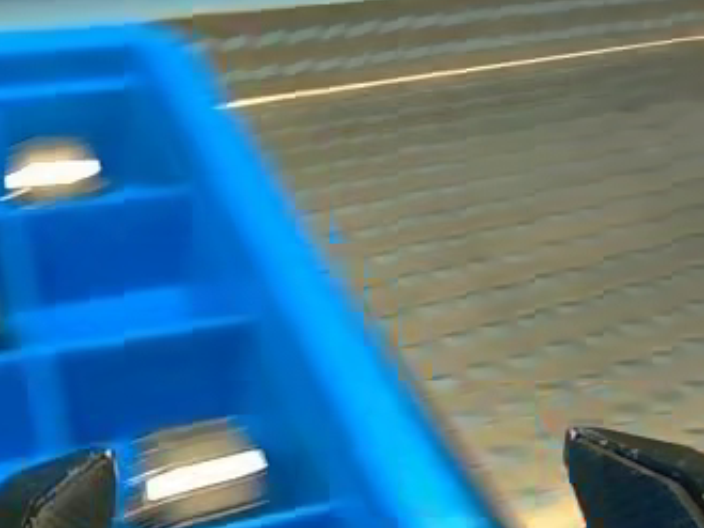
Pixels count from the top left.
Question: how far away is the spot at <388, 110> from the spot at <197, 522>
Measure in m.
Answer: Around 0.267 m.

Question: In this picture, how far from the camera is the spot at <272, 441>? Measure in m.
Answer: Maybe 0.191 m.

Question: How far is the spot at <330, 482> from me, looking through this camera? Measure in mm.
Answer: Its depth is about 167 mm.

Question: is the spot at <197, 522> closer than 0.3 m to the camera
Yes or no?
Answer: Yes.

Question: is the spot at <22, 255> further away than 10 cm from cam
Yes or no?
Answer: Yes.

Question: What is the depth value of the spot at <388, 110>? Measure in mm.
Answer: About 402 mm.

